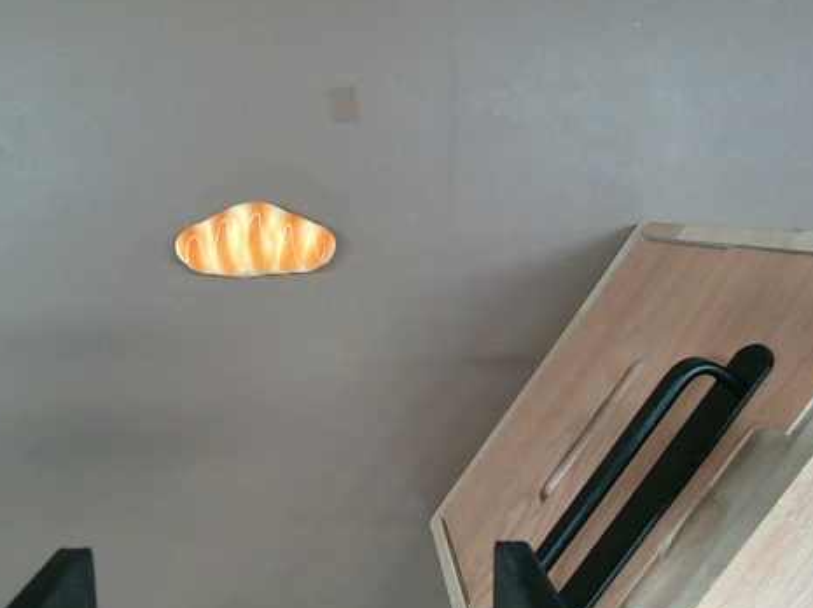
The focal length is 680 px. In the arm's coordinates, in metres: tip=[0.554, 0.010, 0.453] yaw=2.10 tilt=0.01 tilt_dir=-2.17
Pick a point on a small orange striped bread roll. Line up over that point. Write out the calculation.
Small orange striped bread roll: pixel (252, 240)
Where the gripper would land: (326, 286)
Offset right in the picture ≈ -0.060 m
Offset up in the picture ≈ 0.044 m
Picture right, in the arm's axes = (cos(yaw), sin(yaw)) = (cos(2.10), sin(2.10)) = (-0.505, 0.863)
Picture up, in the arm's axes = (-sin(yaw), cos(yaw)) = (-0.863, -0.505)
Move = offset right × picture right + offset up × picture up = -0.060 × (-0.505, 0.863) + 0.044 × (-0.863, -0.505) = (-0.008, -0.074) m
Target = tip + move = (0.554, 0.010) + (-0.008, -0.074) = (0.546, -0.064) m
Distance to move = √((-0.008)² + (-0.074)²) = 0.074 m
Lined up already (within 0.02 m)? 0.074 ≥ 0.02, so no
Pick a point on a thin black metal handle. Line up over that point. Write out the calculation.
Thin black metal handle: pixel (738, 380)
Where the gripper would land: (326, 286)
Offset right in the picture ≈ 0.221 m
Offset up in the picture ≈ -0.019 m
Picture right, in the arm's axes = (cos(yaw), sin(yaw)) = (cos(2.10), sin(2.10)) = (-0.505, 0.863)
Picture up, in the arm's axes = (-sin(yaw), cos(yaw)) = (-0.863, -0.505)
Move = offset right × picture right + offset up × picture up = 0.221 × (-0.505, 0.863) + (-0.019) × (-0.863, -0.505) = (-0.095, 0.200) m
Target = tip + move = (0.554, 0.010) + (-0.095, 0.200) = (0.459, 0.210) m
Distance to move = √((-0.095)² + 0.200²) = 0.221 m
Lined up already (within 0.02 m)? 0.221 ≥ 0.02, so no
